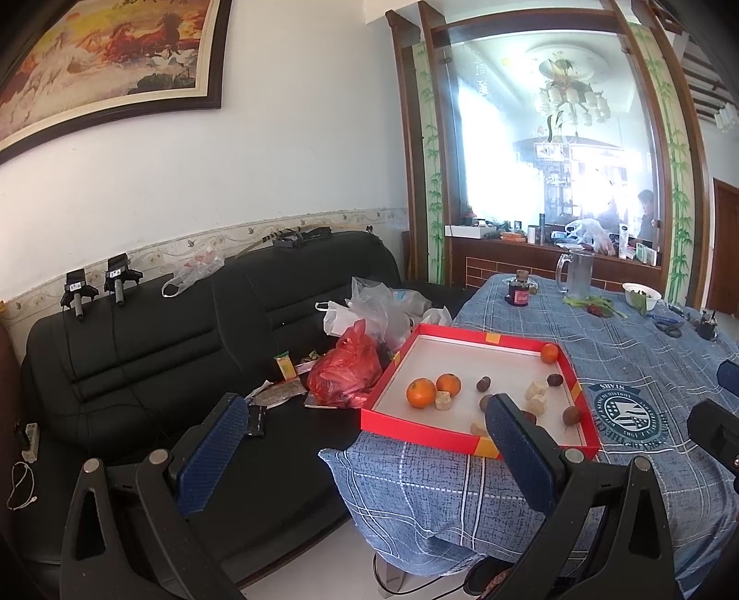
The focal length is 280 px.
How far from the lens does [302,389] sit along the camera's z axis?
35.78 inches

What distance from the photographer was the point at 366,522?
318 millimetres

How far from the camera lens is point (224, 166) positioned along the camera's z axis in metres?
1.038

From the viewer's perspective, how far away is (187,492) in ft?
0.187

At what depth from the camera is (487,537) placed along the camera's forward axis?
199mm

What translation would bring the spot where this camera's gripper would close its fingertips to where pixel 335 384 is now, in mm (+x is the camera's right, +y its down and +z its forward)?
(-89, 170, 657)

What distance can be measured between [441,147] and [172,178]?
1.439 metres

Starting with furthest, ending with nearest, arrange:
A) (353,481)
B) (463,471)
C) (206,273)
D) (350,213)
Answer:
1. (350,213)
2. (206,273)
3. (353,481)
4. (463,471)

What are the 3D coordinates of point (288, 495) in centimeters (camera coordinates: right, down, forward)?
(-18.3, 43.0, 55.3)

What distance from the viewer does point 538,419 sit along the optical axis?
0.281 meters

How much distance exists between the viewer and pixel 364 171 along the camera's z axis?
163.9 cm

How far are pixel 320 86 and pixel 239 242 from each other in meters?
1.019

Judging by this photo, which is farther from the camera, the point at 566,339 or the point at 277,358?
the point at 277,358

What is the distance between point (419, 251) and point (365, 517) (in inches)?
65.07

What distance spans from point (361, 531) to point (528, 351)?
401 mm

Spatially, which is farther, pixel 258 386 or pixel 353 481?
pixel 258 386

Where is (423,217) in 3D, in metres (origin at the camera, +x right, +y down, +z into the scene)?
(0.361, -0.609, 1.726)

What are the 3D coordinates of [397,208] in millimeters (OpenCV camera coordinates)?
(219, -742, 1931)

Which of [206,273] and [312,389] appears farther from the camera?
[206,273]

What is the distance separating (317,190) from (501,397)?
1540 mm

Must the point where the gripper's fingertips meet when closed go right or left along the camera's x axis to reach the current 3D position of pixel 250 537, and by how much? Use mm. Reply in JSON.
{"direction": "left", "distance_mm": 264}

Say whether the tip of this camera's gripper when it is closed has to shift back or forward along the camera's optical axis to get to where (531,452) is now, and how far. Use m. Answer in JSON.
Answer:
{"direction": "back", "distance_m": 0.061}

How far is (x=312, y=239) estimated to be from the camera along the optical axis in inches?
53.21

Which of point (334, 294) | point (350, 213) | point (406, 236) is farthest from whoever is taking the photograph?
point (406, 236)

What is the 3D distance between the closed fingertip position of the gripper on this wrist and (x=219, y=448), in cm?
7.2

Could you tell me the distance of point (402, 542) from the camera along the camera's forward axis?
0.952 feet

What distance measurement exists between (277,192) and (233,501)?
1296 mm
